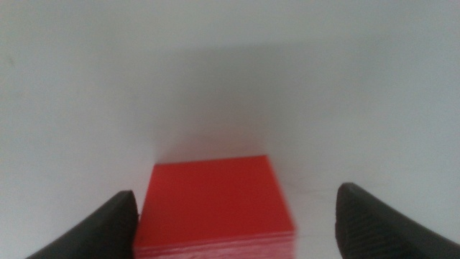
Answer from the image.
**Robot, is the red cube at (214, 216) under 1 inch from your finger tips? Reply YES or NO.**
YES

